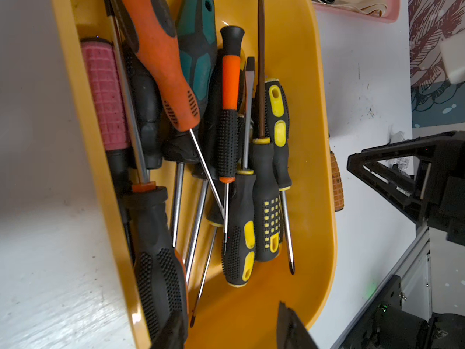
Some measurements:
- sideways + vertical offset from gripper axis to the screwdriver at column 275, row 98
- right: 3.4 cm / up: 5.4 cm
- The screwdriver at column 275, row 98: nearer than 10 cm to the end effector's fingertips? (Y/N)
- N
